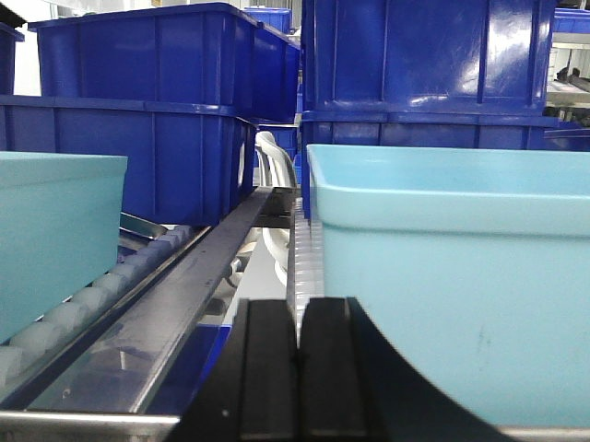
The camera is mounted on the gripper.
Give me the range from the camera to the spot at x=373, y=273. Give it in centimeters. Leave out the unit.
22.4
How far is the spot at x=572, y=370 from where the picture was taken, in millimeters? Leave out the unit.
246
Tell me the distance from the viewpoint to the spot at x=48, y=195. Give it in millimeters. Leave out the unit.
350
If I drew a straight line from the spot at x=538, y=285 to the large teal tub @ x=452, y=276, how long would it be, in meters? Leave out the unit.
0.044
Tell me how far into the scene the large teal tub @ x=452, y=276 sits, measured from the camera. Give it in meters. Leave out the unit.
0.226
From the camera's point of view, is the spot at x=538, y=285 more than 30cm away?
no
